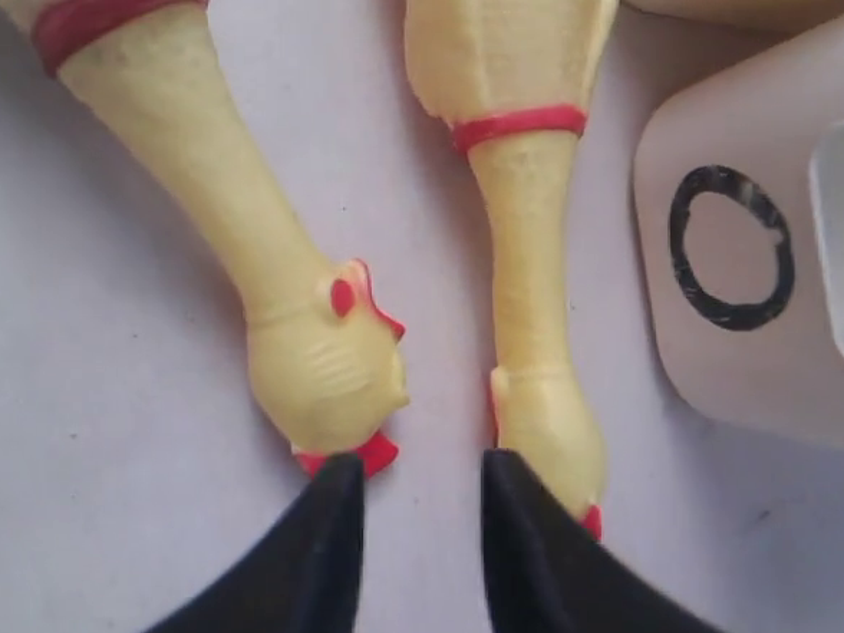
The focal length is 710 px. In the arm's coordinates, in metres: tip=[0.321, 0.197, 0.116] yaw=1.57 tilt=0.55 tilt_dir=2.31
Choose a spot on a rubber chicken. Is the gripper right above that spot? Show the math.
Rubber chicken: pixel (137, 61)
Where the gripper would land: (270, 416)
Error right in the picture ≈ -0.042 m
Error up in the picture ≈ 0.095 m
Picture right, in the arm's axes = (cos(yaw), sin(yaw)) = (cos(1.57), sin(1.57)) = (0.001, 1.000)
Picture up, in the arm's axes = (-sin(yaw), cos(yaw)) = (-1.000, 0.001)
Move = error right * picture right + error up * picture up = -0.042 * (0.001, 1.000) + 0.095 * (-1.000, 0.001) = (-0.095, -0.042) m
New position = tip + move = (0.321, 0.197) + (-0.095, -0.042) = (0.226, 0.155) m
Distance to move = sqrt((-0.095)^2 + (-0.042)^2) = 0.104 m
Lined up (within 0.02 m)? 0.104 >= 0.02, so no
